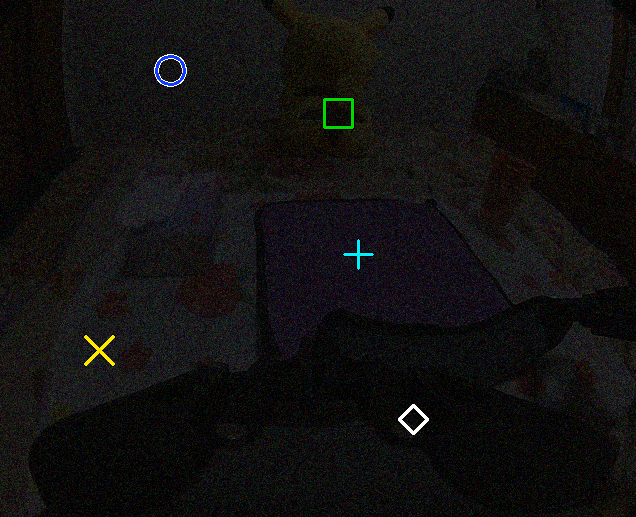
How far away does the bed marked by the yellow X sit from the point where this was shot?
204 millimeters.
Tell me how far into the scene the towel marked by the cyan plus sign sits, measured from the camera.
340 millimeters.
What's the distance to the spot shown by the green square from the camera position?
537 millimeters.
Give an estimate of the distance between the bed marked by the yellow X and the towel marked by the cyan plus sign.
293 millimeters.
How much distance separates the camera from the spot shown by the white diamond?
63 millimeters.
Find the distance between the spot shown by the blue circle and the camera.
1094 millimeters.
